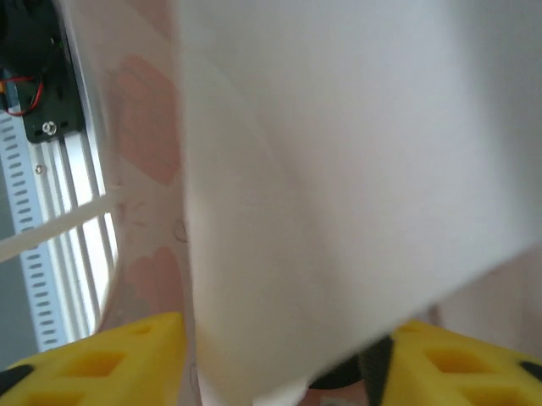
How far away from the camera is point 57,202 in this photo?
375 mm

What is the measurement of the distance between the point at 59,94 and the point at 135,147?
111mm

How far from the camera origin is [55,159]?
376mm

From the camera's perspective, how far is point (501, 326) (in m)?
0.290

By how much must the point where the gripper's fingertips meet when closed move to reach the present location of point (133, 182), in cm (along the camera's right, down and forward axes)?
(-14.4, -5.8, 26.1)

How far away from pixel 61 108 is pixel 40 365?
378mm

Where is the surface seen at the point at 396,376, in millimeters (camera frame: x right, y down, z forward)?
(27, 36, 68)

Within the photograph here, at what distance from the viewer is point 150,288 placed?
0.351 metres

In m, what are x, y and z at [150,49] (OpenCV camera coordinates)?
(-0.121, -0.160, 0.342)

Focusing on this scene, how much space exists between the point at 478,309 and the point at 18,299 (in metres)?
0.495

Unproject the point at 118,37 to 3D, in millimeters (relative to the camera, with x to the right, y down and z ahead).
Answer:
(-158, -177, 349)

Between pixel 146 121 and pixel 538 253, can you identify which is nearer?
pixel 538 253

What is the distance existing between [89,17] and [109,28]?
0.029 metres

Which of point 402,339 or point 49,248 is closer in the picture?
point 402,339

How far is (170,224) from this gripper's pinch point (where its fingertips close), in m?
0.271

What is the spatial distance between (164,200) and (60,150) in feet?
0.471

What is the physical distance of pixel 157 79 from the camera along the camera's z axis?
0.342 metres

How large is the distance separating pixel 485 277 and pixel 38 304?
1.543ft

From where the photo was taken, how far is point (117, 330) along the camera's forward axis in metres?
0.078

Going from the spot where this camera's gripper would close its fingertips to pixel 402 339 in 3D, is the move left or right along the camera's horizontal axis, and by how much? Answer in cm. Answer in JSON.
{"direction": "right", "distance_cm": 2.8}

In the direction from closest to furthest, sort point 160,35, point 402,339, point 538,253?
1. point 402,339
2. point 538,253
3. point 160,35

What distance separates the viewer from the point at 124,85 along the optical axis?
1.152 ft

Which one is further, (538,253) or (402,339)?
(538,253)

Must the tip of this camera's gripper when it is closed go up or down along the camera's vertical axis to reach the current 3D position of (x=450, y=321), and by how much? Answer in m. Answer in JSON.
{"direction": "down", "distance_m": 0.071}

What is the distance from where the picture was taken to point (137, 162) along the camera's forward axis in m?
0.352

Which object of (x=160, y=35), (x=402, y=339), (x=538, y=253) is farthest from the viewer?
(x=160, y=35)

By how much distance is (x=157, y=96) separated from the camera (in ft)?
1.127
